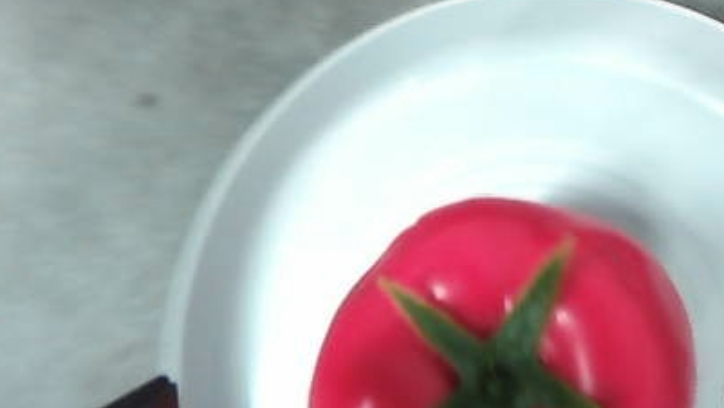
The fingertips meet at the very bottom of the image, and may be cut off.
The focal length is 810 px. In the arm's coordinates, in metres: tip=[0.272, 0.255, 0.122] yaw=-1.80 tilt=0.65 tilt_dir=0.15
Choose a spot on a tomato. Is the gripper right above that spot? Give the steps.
Tomato: at (506, 389)
Spot straight below the gripper: (493, 399)
Error right in the picture ≈ 0.003 m
Error up in the picture ≈ 0.002 m
Picture right, in the arm's axes = (cos(yaw), sin(yaw)) = (cos(-1.80), sin(-1.80)) = (-0.227, -0.974)
Picture up, in the arm's axes = (-sin(yaw), cos(yaw)) = (0.974, -0.227)
Move = error right * picture right + error up * picture up = 0.003 * (-0.227, -0.974) + 0.002 * (0.974, -0.227) = (0.001, -0.003) m
New position = tip + move = (0.272, 0.255) + (0.001, -0.003) = (0.273, 0.252) m
Length of the move = sqrt(0.001^2 + (-0.003)^2) = 0.003 m
Lined up (within 0.02 m)? 0.003 < 0.02, so yes
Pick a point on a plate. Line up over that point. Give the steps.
Plate: at (293, 244)
Spot straight below the gripper: (493, 399)
Error right in the picture ≈ -0.070 m
Error up in the picture ≈ 0.041 m
Picture right, in the arm's axes = (cos(yaw), sin(yaw)) = (cos(-1.80), sin(-1.80)) = (-0.227, -0.974)
Picture up, in the arm's axes = (-sin(yaw), cos(yaw)) = (0.974, -0.227)
Move = error right * picture right + error up * picture up = -0.070 * (-0.227, -0.974) + 0.041 * (0.974, -0.227) = (0.056, 0.059) m
New position = tip + move = (0.272, 0.255) + (0.056, 0.059) = (0.328, 0.314) m
Length of the move = sqrt(0.056^2 + 0.059^2) = 0.081 m
Lined up already (within 0.02 m)? 0.081 >= 0.02, so no
